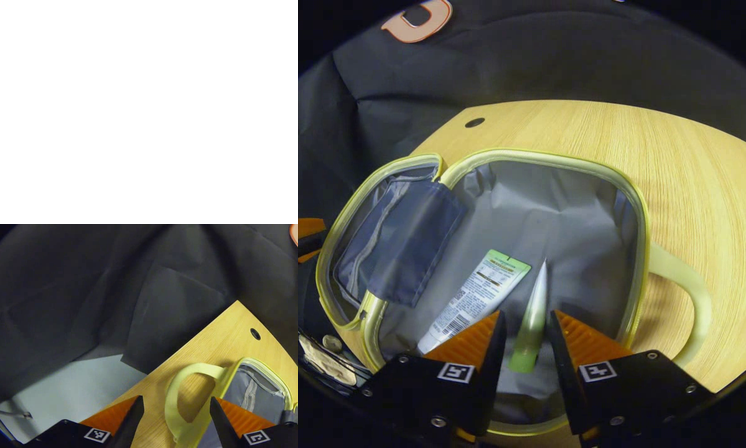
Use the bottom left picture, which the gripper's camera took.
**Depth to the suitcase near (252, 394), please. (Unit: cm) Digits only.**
22.3

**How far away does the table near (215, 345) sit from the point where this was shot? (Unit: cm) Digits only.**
34.9

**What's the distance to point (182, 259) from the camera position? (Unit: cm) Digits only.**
52.3

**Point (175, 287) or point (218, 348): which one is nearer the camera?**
point (218, 348)

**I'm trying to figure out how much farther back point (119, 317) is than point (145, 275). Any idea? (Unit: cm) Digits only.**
16.7

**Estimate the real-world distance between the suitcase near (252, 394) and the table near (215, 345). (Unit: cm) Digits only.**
17.6

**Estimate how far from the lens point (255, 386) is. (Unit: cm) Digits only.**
23.4

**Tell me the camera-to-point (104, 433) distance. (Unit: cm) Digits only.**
7.1

